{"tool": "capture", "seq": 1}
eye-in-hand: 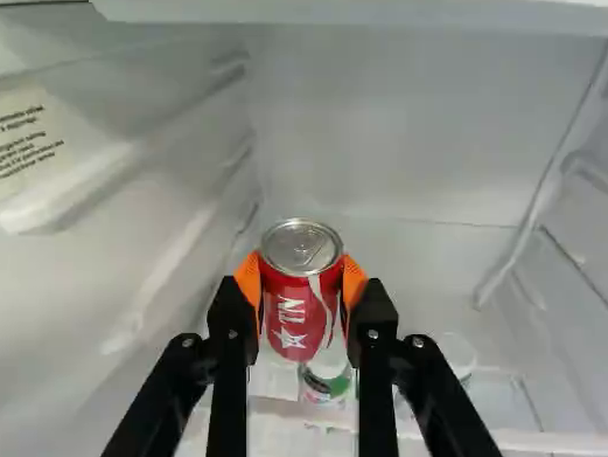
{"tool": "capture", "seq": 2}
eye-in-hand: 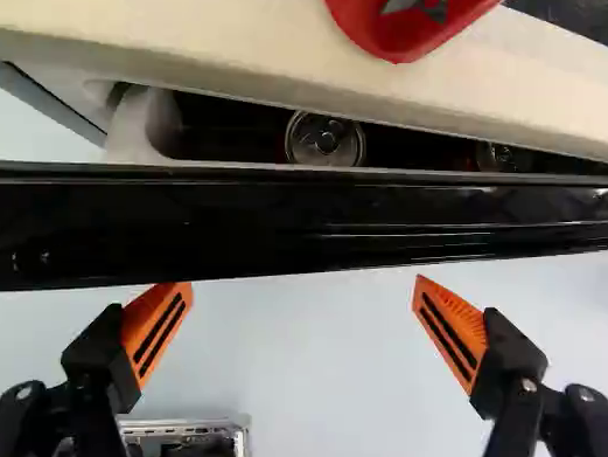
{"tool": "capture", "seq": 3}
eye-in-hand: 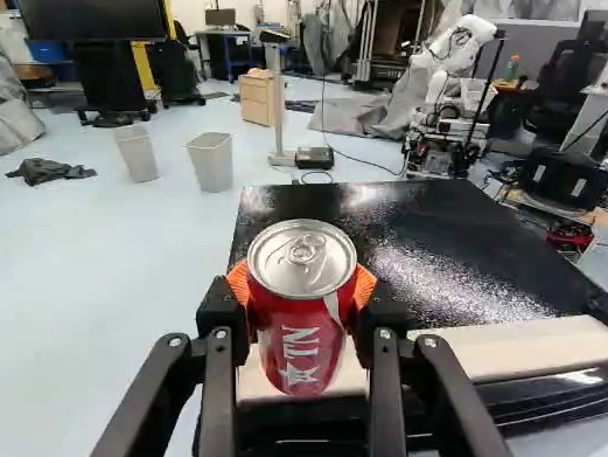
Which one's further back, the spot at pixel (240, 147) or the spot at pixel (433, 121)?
spot at pixel (240, 147)

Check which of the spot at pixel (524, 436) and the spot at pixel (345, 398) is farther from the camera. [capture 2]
spot at pixel (345, 398)

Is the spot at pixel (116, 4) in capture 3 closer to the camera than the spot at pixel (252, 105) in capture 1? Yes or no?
no

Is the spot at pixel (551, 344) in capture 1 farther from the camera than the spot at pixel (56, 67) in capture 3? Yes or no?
no

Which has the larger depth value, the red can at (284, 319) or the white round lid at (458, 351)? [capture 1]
white round lid

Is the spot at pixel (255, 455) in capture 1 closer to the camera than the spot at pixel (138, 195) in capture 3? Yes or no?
yes

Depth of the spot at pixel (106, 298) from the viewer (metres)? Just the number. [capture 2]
0.774

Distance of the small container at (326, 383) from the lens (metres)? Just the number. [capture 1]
0.238

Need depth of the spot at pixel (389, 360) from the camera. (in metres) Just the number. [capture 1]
0.117

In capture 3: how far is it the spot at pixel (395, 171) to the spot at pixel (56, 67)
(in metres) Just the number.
5.398

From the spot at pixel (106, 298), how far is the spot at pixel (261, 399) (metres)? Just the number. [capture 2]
0.549

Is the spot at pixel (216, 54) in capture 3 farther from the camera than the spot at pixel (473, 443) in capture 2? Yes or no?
yes

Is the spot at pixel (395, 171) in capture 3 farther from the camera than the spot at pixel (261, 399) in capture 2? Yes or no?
yes

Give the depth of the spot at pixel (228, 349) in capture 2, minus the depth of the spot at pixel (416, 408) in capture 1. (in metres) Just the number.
0.743

